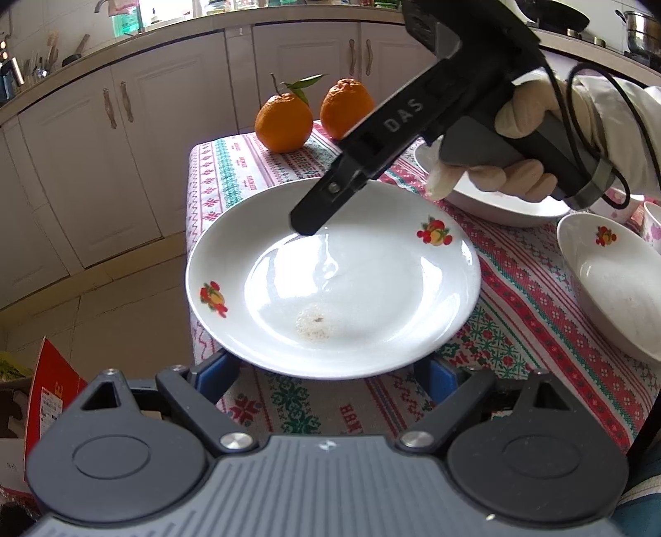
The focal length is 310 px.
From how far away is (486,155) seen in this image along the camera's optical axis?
6.01 inches

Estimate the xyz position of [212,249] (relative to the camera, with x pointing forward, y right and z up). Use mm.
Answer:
(194, -77, 19)

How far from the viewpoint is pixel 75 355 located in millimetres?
800

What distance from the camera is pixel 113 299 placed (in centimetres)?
97.7

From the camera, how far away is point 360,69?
0.932 m

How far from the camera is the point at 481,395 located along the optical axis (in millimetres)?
75

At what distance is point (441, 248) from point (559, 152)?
0.106m

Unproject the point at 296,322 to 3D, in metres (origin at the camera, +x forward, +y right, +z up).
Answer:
(0.177, -0.018, -0.026)

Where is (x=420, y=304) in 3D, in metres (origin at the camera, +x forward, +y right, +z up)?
(0.172, 0.054, -0.016)

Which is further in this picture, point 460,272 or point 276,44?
point 276,44

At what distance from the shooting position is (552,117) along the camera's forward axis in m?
0.132

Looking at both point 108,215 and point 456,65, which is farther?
point 108,215

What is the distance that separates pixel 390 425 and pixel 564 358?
4.96 inches

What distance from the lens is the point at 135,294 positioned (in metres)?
0.992

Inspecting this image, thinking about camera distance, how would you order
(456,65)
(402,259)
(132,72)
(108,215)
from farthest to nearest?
1. (108,215)
2. (132,72)
3. (402,259)
4. (456,65)

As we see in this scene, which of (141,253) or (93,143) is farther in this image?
(141,253)

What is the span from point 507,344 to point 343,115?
34.8cm

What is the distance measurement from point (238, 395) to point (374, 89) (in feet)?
3.877

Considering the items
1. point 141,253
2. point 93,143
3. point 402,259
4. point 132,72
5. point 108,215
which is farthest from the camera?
point 141,253

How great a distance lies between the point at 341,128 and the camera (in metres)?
0.389

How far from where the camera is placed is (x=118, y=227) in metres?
0.929

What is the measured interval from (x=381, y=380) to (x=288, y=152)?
328 mm

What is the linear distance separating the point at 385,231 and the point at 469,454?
0.190m
